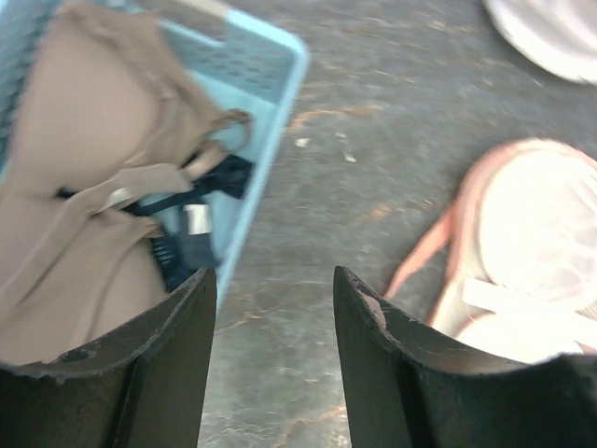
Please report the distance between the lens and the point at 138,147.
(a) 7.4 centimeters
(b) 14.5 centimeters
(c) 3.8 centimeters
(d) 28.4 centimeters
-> d
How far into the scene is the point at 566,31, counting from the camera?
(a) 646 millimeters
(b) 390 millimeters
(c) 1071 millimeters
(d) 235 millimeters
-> b
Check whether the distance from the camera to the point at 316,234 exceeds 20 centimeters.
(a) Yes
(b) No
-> a
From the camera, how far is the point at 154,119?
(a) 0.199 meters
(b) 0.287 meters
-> b
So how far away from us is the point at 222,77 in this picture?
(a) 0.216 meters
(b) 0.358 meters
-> b
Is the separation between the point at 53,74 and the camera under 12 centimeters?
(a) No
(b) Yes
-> a
